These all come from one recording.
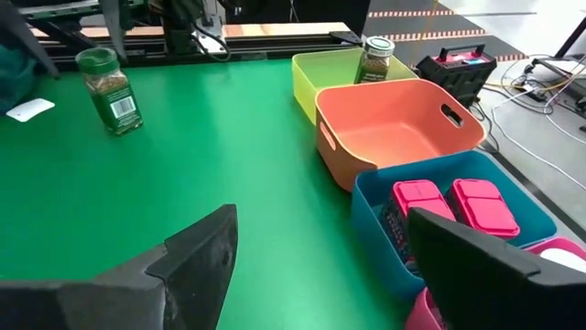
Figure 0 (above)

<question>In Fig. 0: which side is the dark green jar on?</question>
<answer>left</answer>
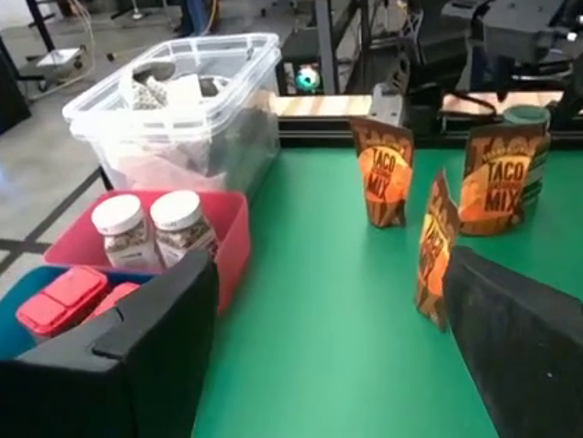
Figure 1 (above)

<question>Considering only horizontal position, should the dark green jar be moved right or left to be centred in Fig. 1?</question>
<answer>left</answer>
